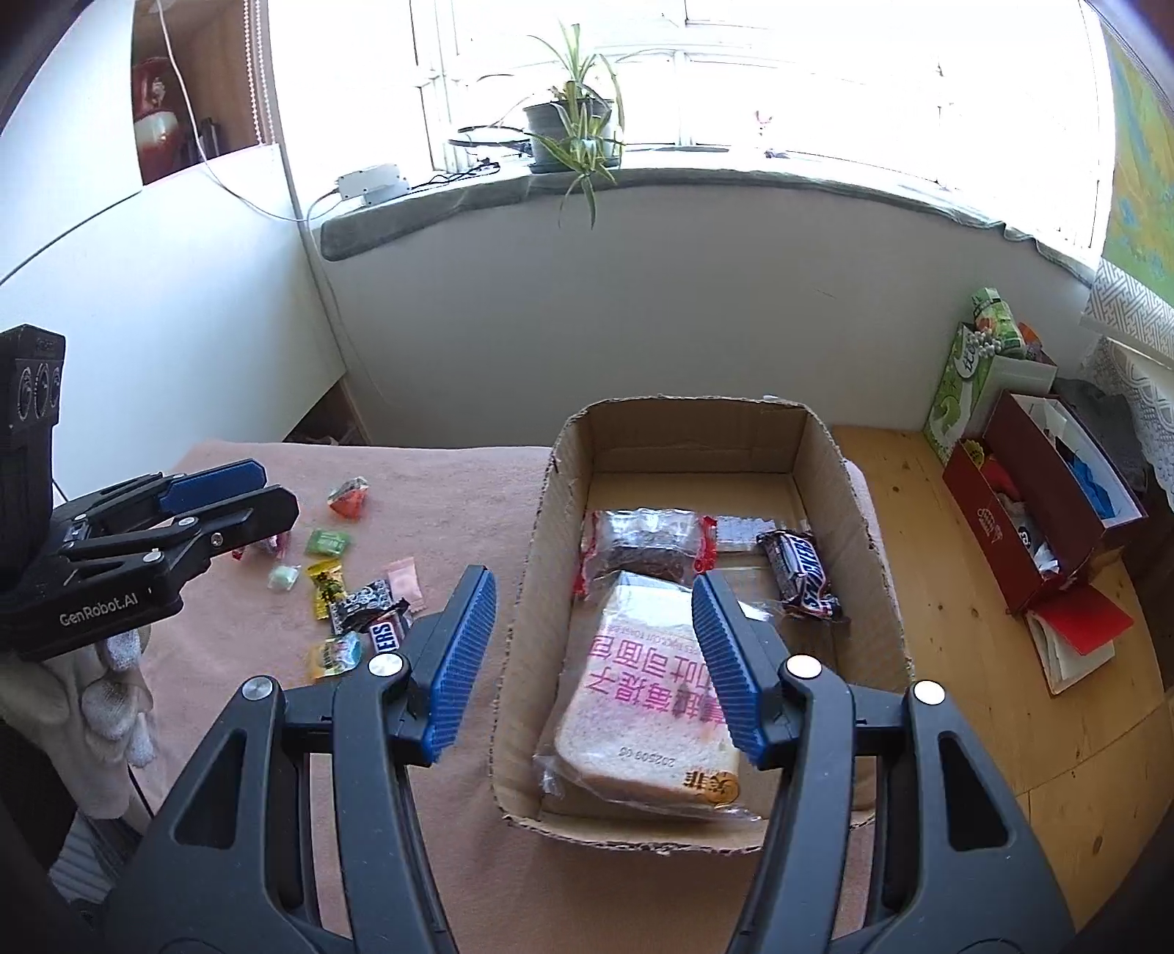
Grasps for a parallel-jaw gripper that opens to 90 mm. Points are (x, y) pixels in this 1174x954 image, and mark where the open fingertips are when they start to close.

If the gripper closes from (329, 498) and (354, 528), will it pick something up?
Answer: No

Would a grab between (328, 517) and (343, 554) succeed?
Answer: No

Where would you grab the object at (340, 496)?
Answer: [[336, 521], [372, 481]]

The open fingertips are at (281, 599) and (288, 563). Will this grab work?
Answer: Yes

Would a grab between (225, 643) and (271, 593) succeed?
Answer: No

